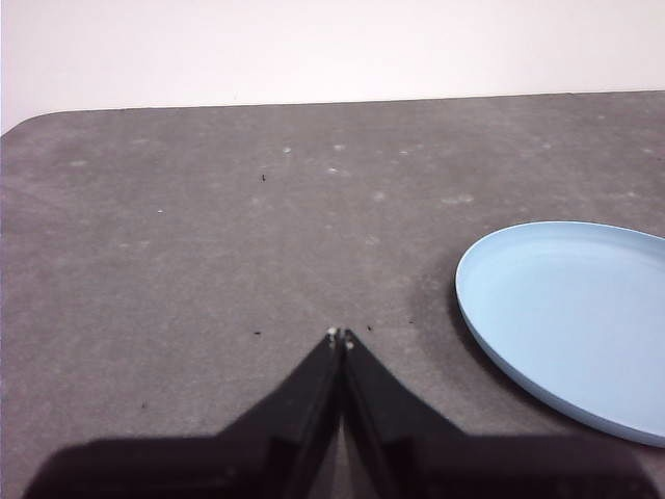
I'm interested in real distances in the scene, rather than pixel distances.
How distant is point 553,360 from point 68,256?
359mm

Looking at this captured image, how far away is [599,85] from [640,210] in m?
0.452

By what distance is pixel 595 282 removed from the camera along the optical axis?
34.2 centimetres

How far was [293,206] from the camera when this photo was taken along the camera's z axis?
453mm

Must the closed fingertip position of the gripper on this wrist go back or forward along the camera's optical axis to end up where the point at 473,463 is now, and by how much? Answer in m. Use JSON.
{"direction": "back", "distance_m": 0.070}

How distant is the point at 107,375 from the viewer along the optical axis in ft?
0.891

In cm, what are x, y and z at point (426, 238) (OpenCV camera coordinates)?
(7.4, -1.0, 40.4)

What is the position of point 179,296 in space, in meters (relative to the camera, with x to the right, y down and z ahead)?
(-0.114, 0.033, 0.333)

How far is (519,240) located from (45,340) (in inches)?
13.26

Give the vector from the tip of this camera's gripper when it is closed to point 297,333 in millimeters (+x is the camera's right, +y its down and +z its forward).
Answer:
(-28, 24, 179)

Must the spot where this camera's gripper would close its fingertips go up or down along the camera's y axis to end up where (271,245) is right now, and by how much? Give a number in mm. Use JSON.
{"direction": "up", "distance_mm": 33}

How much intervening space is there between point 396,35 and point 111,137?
1.422 feet

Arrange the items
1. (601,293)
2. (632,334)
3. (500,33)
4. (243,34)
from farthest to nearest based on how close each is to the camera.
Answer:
(500,33)
(243,34)
(601,293)
(632,334)

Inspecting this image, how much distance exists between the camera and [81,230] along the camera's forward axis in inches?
16.19

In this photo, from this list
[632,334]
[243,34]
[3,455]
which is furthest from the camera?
[243,34]

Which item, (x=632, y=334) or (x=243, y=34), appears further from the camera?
(x=243, y=34)

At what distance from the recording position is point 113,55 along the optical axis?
2.240 ft

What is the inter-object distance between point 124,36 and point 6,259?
17.08 inches

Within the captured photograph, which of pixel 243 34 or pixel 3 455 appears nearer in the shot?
pixel 3 455

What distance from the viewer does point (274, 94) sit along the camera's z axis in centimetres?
73.9

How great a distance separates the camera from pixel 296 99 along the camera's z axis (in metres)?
0.747

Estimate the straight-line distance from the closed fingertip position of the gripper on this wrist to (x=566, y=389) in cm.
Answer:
19.1

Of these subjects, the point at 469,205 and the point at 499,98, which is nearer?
the point at 469,205

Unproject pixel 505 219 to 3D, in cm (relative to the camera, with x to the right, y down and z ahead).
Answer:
(15.1, -2.8, 43.3)

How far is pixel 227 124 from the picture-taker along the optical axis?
0.659 metres

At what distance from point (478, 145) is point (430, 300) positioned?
0.331 meters

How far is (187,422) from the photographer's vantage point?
0.245 m
